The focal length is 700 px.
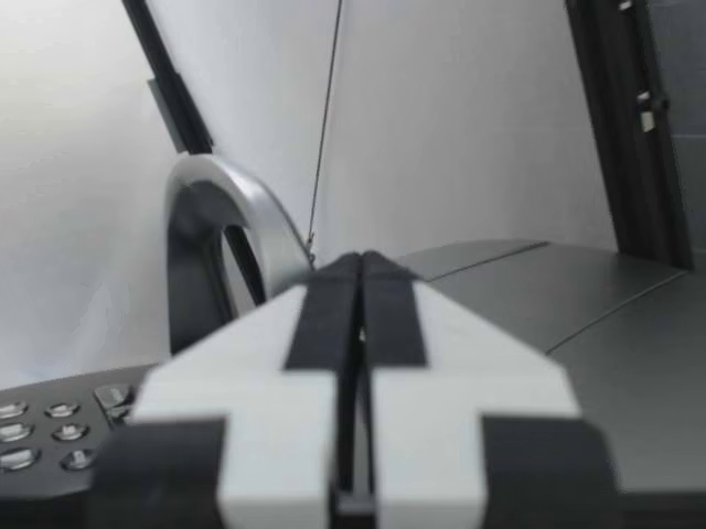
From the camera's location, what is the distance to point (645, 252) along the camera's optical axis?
280mm

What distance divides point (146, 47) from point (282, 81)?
0.776 ft

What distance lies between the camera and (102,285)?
0.835 m

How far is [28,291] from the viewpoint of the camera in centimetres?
82.2

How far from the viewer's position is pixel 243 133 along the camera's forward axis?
0.663 meters

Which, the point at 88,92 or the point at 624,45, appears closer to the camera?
the point at 624,45

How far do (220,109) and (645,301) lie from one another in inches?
20.67

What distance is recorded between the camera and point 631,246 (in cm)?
28.8

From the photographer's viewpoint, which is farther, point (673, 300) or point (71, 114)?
point (71, 114)

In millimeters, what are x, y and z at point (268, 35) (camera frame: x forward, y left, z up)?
(535, 62, 182)

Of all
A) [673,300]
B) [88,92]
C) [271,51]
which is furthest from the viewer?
[88,92]

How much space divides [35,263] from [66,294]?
5.0 cm

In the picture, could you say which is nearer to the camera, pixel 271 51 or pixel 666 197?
pixel 666 197

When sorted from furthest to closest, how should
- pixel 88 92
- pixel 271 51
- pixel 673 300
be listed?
pixel 88 92, pixel 271 51, pixel 673 300

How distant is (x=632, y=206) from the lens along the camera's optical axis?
0.279 metres

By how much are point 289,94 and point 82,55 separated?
312mm

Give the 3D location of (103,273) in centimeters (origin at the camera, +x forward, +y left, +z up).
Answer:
(82.9, 29.1, 0.1)

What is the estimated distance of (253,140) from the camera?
2.136 feet

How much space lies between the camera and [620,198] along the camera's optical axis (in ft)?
0.932

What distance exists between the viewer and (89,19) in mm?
727

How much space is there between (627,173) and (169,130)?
1.900 ft

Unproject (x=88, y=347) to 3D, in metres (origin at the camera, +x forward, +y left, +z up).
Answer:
(0.864, 0.321, -0.090)

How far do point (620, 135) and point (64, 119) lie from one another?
0.648 metres
